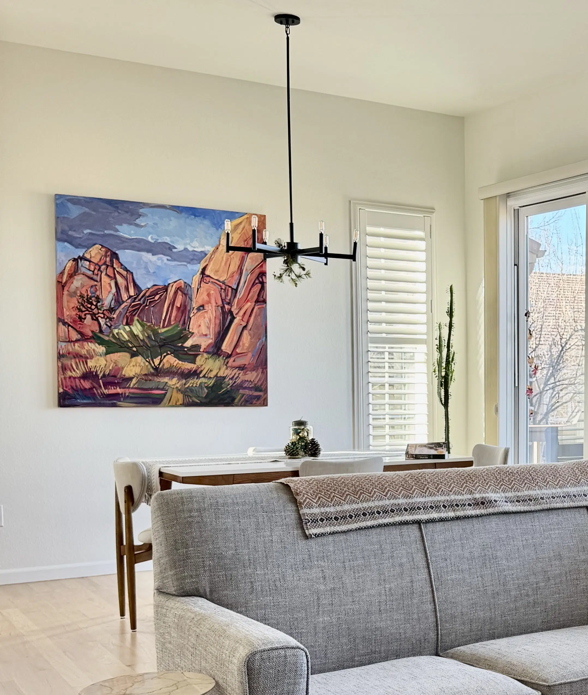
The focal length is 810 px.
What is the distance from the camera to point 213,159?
17.5 ft

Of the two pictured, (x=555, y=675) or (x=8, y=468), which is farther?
(x=8, y=468)

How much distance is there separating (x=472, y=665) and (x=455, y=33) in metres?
3.73

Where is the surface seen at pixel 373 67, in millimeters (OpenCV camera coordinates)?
(511, -1809, 5242)

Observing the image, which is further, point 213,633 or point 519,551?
point 519,551

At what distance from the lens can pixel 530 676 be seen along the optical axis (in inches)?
78.2

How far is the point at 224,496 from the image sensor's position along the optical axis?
2164mm

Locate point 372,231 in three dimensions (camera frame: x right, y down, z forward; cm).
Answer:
(57, -84, 589)

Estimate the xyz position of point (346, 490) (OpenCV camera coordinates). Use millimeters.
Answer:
(149, 406, 2301)

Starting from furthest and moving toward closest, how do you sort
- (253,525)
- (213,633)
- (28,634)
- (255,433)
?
(255,433), (28,634), (253,525), (213,633)

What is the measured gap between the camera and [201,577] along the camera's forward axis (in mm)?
2027

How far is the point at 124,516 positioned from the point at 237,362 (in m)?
1.65

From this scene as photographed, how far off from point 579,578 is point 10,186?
149 inches

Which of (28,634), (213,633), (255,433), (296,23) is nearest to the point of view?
(213,633)

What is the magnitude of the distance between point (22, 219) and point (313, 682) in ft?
11.9

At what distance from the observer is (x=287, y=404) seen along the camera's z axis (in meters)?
5.52

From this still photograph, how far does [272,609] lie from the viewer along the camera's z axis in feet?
6.77

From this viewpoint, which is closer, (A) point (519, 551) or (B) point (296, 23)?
(A) point (519, 551)

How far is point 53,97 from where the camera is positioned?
488cm

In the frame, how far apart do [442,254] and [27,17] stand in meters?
3.32

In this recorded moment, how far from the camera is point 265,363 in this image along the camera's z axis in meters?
5.40

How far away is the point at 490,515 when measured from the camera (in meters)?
2.46

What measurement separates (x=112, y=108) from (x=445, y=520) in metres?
3.67
